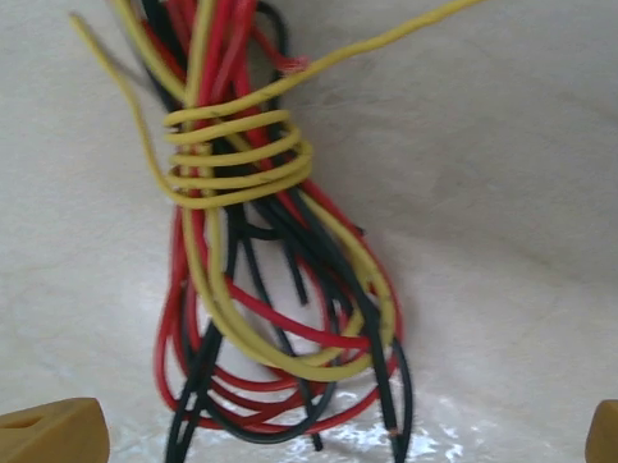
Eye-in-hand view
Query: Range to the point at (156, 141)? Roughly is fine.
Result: 7 inches.
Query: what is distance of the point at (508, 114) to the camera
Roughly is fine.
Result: It's 6 inches away.
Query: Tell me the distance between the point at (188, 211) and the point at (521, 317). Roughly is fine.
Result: Approximately 4 inches.
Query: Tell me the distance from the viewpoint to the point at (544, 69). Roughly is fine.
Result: Approximately 5 inches.
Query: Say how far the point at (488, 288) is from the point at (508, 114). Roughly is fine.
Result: Close to 2 inches.
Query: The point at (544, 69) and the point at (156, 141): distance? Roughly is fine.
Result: I get 5 inches.
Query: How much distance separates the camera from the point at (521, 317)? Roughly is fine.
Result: It's about 6 inches away.
